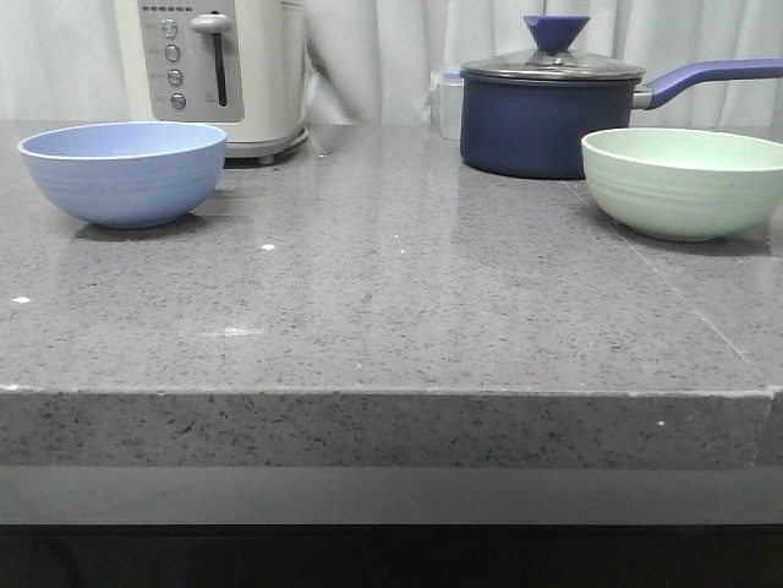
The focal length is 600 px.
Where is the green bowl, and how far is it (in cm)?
(669, 184), 35.5 cm
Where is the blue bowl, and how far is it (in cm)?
(120, 175), 37.1 cm
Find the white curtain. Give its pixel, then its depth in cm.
(367, 61), 83.7 cm
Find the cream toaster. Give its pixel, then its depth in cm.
(234, 69), 54.3 cm
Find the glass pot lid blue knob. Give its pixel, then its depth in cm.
(556, 33), 55.1 cm
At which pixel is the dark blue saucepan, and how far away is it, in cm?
(515, 129), 53.3 cm
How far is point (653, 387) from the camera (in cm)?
24.4
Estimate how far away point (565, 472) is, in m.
0.28
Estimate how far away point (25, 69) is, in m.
0.80
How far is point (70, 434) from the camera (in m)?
0.25
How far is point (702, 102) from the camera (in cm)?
84.4
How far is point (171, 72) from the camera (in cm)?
54.3
